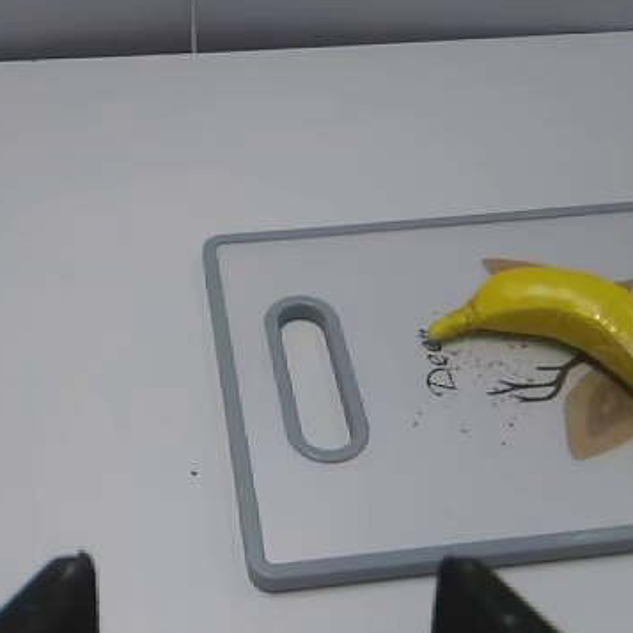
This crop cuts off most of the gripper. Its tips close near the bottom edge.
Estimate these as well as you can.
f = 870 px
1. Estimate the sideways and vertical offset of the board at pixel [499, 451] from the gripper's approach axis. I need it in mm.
114 to the right, 97 down
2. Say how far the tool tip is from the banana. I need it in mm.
354
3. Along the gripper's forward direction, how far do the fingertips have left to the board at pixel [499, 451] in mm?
273
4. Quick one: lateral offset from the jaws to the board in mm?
114 to the right
